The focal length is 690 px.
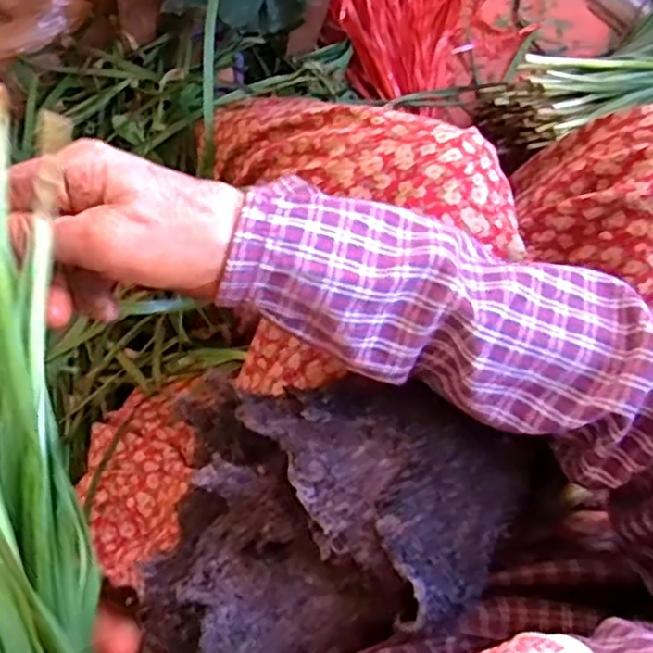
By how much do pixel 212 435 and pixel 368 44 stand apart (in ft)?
1.98

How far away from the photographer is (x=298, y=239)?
0.860ft

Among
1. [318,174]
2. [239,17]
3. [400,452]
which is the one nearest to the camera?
[400,452]

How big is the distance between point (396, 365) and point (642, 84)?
1.947 feet

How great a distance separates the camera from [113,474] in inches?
21.75

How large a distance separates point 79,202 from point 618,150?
13.43 inches

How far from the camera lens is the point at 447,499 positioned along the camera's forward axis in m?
0.34

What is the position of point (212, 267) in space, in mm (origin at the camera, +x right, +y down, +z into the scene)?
(-45, -24, 259)

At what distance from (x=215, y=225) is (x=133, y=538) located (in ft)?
1.13

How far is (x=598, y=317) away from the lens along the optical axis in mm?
300

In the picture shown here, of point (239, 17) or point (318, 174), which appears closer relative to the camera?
point (318, 174)

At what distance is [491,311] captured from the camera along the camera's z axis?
278 mm

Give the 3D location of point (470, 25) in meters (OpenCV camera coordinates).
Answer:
(0.179, -0.393, 0.888)

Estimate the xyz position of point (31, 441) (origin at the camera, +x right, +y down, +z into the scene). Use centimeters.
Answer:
(-10.4, 3.9, 23.2)

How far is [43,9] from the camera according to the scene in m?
0.72

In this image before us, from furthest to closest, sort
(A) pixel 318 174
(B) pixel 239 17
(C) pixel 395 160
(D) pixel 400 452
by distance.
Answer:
(B) pixel 239 17
(A) pixel 318 174
(C) pixel 395 160
(D) pixel 400 452

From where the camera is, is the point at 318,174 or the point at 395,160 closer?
the point at 395,160

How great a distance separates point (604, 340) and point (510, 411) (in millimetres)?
47

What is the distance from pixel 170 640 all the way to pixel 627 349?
0.26 meters

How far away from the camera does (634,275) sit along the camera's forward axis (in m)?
0.43

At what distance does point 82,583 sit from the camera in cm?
26.8

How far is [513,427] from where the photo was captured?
307 millimetres
